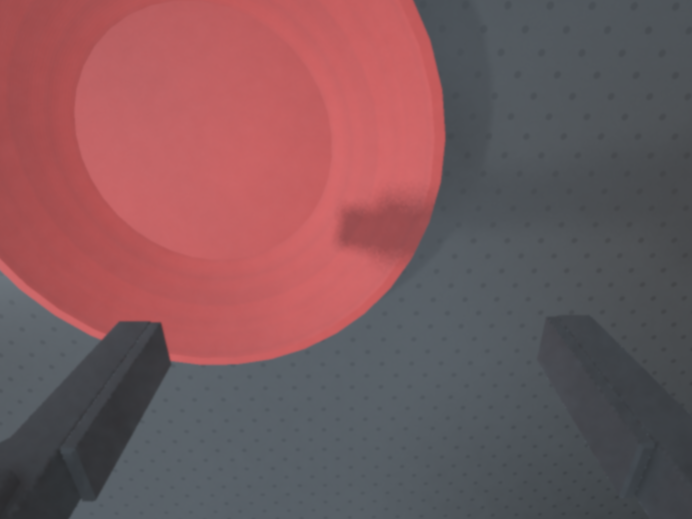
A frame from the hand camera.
distance camera to pixel (290, 477):
22 cm
pixel (483, 438) vs the plate at (209, 159) farther:
pixel (483, 438)
estimated depth of pixel (266, 162):
15 cm
pixel (574, 271) camera distance:
17 cm
camera depth of pixel (517, 32):
14 cm
sensor-to-pixel (375, 325) distance:
18 cm
lens-to-pixel (50, 366) distance:
19 cm
